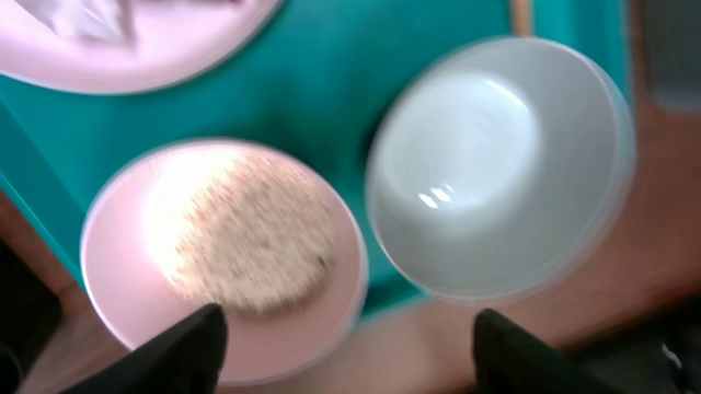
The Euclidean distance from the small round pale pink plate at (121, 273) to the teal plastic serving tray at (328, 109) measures 13 centimeters.
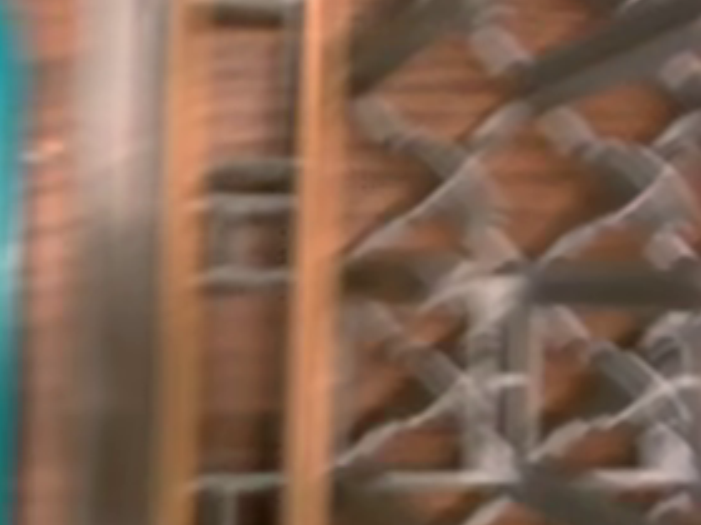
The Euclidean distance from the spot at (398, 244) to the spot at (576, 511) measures 9 centimeters.
